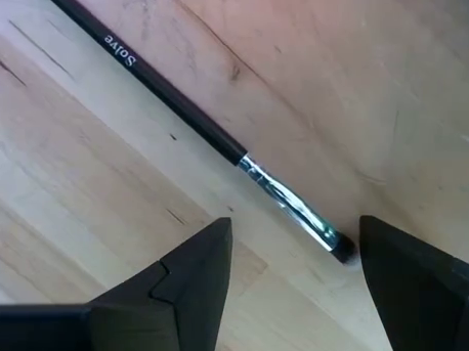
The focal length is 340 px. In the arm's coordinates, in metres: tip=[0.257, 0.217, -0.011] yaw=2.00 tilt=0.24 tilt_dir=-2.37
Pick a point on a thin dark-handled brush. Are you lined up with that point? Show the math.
Thin dark-handled brush: pixel (212, 134)
Spot straight below the gripper: (302, 235)
Offset right in the image ≈ -0.029 m
Offset up in the image ≈ 0.033 m
Image right, in the arm's axes = (cos(yaw), sin(yaw)) = (cos(2.00), sin(2.00)) = (-0.416, 0.909)
Image up, in the arm's axes = (-sin(yaw), cos(yaw)) = (-0.909, -0.416)
Move = offset right · image right + offset up · image up = -0.029 · (-0.416, 0.909) + 0.033 · (-0.909, -0.416) = (-0.018, -0.040) m
Target = tip + move = (0.257, 0.217) + (-0.018, -0.040) = (0.239, 0.177) m
Distance to move = √((-0.018)² + (-0.040)²) = 0.044 m
Lined up (within 0.02 m)? 0.044 ≥ 0.02, so no
